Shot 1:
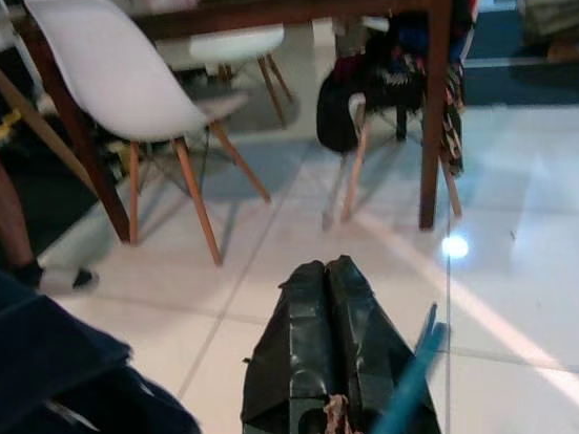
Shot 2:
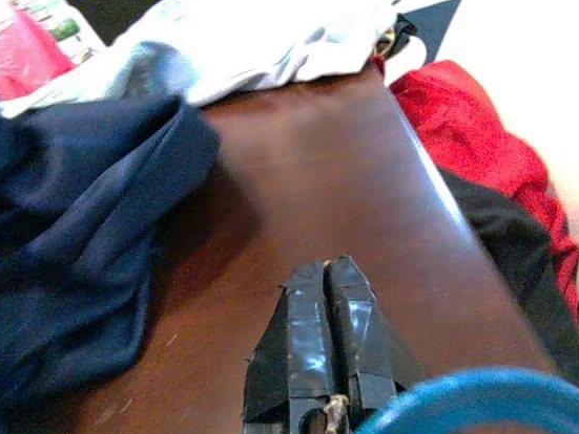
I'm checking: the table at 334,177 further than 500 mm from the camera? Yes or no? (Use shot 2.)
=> No
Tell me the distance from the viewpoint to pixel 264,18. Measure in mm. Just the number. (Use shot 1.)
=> 943
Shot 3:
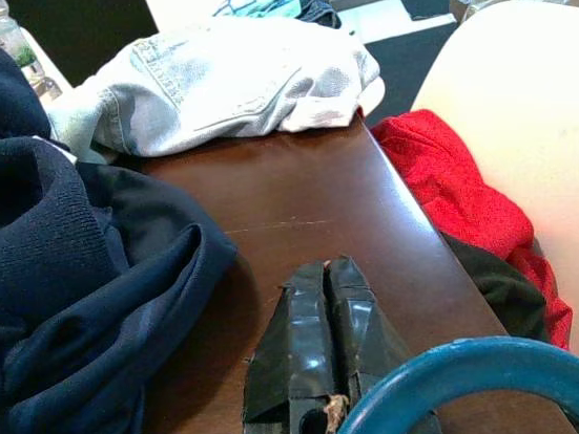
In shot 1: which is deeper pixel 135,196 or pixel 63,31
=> pixel 135,196
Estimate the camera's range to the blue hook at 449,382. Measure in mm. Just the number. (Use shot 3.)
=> 58
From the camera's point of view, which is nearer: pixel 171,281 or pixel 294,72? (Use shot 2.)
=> pixel 171,281
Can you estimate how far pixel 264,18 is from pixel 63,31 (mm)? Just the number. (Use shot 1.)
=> 431
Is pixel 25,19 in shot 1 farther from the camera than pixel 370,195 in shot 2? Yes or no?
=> Yes
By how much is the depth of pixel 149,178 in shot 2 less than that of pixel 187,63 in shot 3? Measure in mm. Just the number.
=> 166
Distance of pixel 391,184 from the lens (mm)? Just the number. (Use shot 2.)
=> 210
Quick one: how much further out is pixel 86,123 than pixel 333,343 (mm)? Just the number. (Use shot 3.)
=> 224
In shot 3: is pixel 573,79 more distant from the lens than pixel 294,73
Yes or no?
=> No
